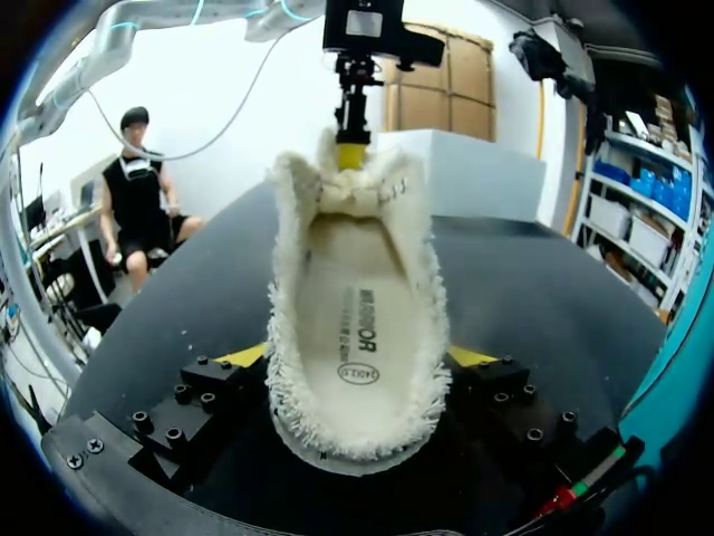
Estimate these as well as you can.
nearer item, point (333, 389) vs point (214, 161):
point (333, 389)
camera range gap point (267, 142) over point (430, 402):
1250 mm
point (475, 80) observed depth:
1109 mm
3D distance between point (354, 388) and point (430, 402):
36 mm
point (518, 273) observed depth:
218 mm
